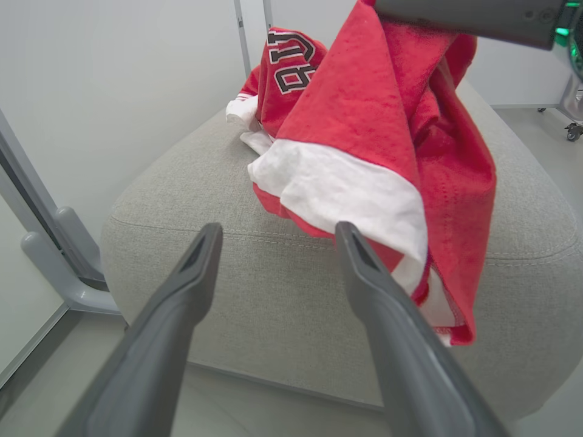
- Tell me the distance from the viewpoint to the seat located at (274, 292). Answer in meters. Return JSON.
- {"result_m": 0.289}
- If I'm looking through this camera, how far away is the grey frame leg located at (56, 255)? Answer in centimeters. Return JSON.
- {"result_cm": 56.2}
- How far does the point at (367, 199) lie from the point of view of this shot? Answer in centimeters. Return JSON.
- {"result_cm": 12.7}
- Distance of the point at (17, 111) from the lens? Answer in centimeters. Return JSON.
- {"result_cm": 47.5}
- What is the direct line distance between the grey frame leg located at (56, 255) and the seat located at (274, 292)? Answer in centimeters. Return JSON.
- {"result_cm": 52.1}
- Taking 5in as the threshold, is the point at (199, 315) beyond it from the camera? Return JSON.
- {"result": false}
